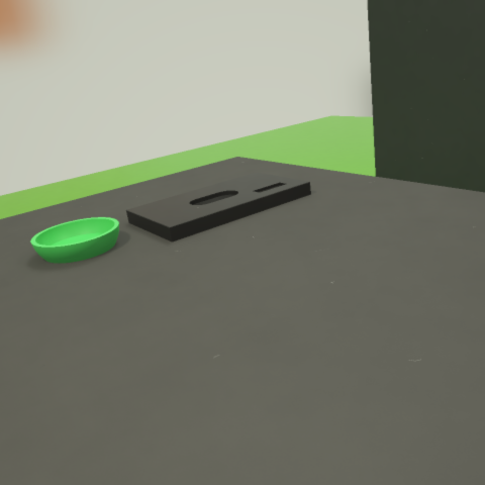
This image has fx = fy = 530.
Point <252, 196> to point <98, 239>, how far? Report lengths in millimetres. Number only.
163
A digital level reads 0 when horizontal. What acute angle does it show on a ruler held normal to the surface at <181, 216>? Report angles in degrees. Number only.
90
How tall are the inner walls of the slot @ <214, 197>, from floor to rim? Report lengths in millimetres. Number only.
5
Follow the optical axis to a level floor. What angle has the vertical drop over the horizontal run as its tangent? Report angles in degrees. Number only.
20
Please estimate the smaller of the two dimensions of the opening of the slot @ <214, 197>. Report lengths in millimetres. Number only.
29
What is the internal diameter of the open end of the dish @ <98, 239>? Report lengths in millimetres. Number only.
72
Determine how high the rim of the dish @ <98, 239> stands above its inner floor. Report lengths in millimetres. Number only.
14
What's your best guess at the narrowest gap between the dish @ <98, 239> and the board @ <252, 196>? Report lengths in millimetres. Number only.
26
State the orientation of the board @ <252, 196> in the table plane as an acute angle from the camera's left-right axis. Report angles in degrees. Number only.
35
